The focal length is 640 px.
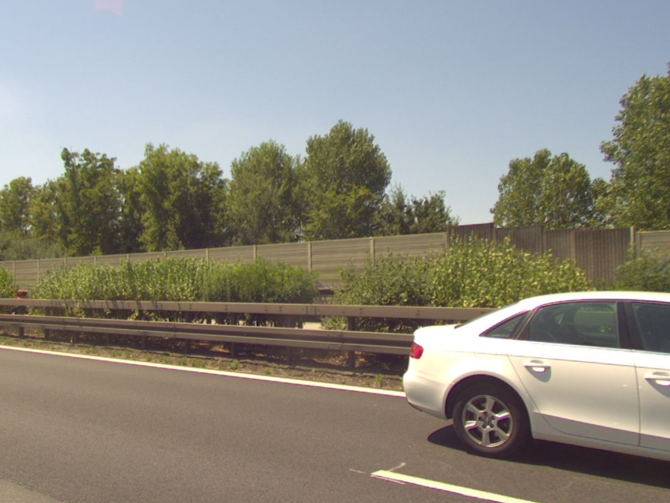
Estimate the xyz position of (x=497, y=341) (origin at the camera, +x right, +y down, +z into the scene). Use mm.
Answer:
(1478, 809, 6224)

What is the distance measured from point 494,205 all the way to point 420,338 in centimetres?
4158

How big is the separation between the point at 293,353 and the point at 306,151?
149 ft

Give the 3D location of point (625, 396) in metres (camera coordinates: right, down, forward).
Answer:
(2.26, 1.12, 5.44)

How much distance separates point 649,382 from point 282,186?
135 ft

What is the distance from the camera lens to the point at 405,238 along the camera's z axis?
108 ft

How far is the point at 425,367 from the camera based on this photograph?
614 centimetres

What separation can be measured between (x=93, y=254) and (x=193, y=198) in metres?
14.7

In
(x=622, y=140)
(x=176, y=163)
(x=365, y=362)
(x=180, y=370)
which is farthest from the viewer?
(x=176, y=163)

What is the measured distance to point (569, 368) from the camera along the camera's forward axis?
5.57 meters

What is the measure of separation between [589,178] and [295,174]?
70.5ft

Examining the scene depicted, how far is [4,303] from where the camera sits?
54.9ft

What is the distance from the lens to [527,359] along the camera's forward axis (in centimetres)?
573

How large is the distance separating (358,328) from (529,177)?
39.0 metres

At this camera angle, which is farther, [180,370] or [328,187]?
[328,187]

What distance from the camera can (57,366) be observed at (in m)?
11.5

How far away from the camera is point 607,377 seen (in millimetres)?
5437

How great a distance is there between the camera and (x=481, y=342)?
19.8ft

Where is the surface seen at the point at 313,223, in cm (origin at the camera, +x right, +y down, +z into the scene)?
(-177, -211, 5003)

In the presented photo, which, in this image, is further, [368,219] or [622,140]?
[368,219]

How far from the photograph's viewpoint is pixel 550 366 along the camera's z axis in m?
5.59

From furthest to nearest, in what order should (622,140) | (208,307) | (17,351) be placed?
(622,140), (17,351), (208,307)

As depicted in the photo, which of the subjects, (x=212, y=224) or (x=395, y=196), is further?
(x=212, y=224)
